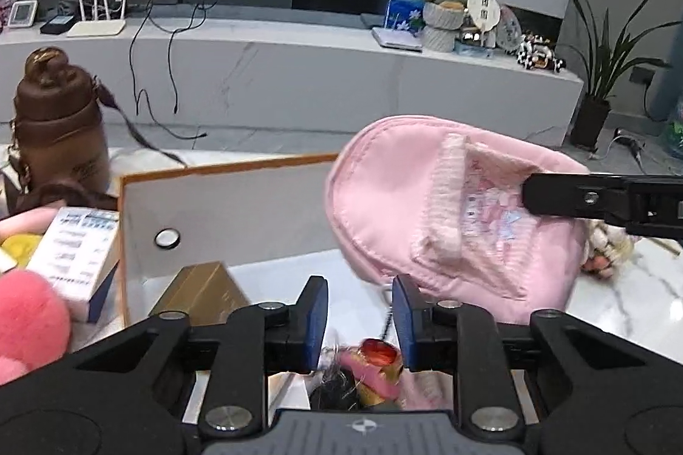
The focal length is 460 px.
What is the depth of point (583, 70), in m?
1.789
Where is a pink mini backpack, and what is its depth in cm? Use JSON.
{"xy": [422, 193], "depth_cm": 19.3}
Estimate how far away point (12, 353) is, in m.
0.232
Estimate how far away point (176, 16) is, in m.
1.414
